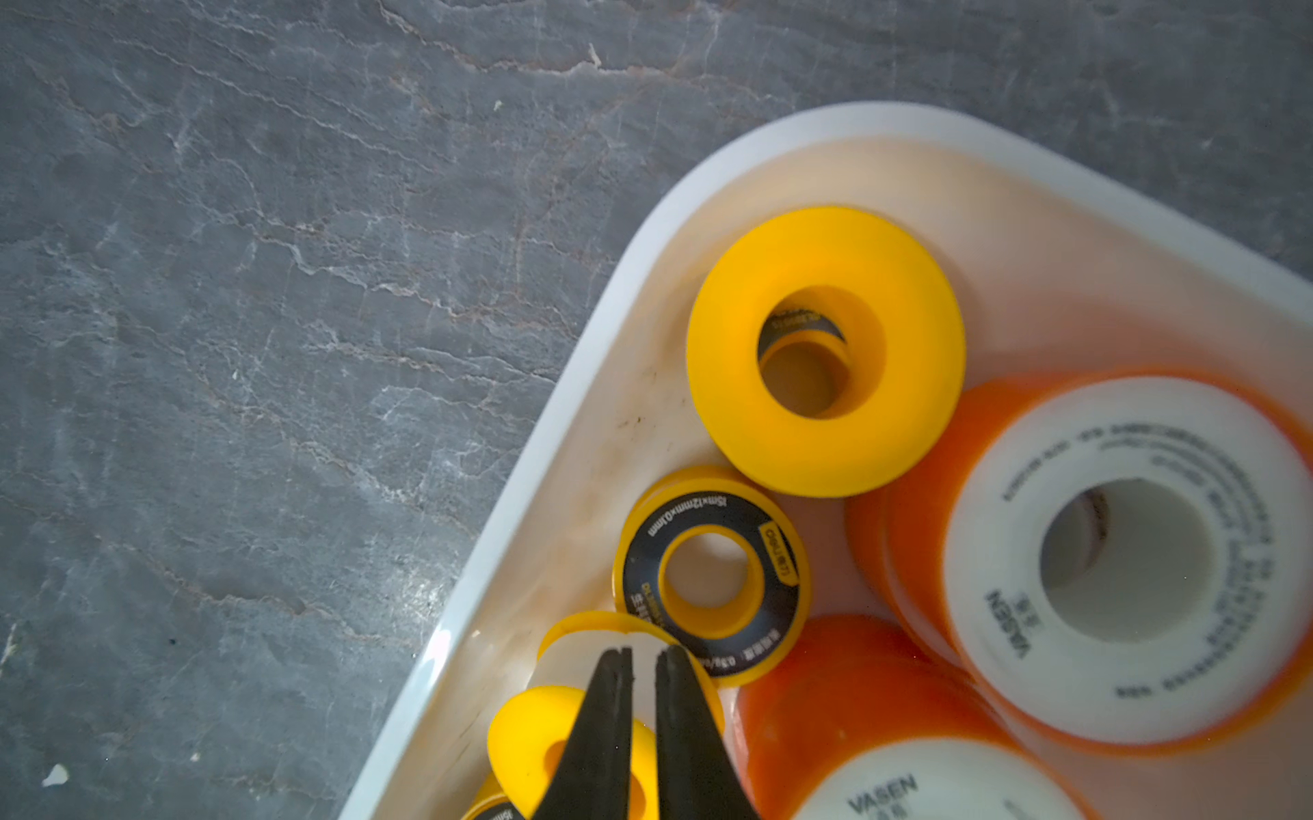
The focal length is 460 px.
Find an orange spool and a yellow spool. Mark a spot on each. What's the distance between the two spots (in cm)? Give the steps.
Orange spool: at (1091, 539), depth: about 11.2 cm
Yellow spool: at (836, 263), depth: about 9.8 cm
Gap across the image: about 9.0 cm
Depth gap = 11.2 - 9.8 = 1.4 cm
Straight-line distance = sqrt(gap across the image^2 + depth gap^2) = sqrt(9.0^2 + 1.4^2) = 9.1 cm
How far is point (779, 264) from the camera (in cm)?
9.9
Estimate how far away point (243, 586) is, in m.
0.16
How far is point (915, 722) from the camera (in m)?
0.09
